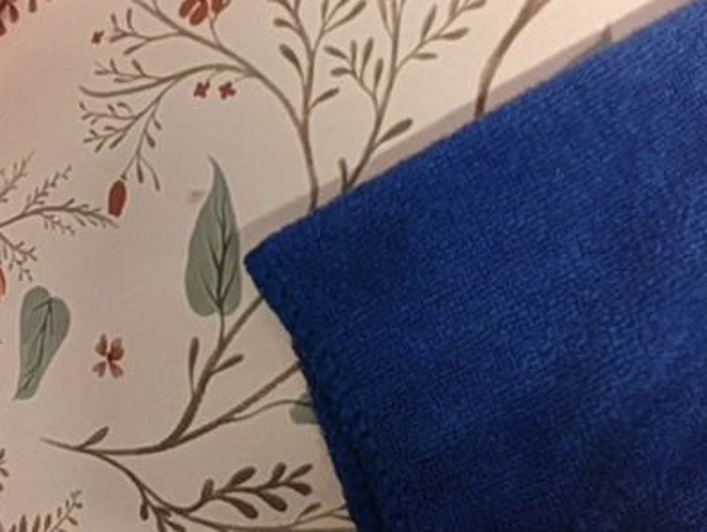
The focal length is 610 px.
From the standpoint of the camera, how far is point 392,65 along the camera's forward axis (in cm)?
11.4

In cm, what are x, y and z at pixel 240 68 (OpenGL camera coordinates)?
(-2.4, 4.3, -12.6)

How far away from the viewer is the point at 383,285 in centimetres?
10.9

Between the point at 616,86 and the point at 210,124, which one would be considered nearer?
the point at 616,86

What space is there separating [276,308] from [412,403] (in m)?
0.032

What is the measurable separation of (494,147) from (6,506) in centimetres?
16.3

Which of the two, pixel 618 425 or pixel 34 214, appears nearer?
pixel 618 425

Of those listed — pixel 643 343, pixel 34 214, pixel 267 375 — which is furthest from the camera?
pixel 34 214

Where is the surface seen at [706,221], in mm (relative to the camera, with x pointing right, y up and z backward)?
(59, 8, -90)

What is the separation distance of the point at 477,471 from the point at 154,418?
0.073 meters

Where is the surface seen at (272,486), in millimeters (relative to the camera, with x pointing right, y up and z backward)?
(-16, -46, -121)

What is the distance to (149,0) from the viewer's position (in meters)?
0.136

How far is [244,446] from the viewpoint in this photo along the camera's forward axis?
0.123 metres

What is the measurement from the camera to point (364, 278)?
111 mm

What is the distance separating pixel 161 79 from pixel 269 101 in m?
0.030

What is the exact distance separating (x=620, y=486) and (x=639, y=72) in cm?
7.0

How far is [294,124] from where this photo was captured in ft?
0.397

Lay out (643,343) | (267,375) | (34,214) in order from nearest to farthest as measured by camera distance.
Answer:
(643,343)
(267,375)
(34,214)

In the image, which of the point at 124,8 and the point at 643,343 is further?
the point at 124,8

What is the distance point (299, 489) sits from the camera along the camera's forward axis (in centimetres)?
11.8

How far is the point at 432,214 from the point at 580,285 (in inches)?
1.12

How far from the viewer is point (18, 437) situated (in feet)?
0.485

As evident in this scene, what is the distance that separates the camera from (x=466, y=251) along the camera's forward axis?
0.104 metres
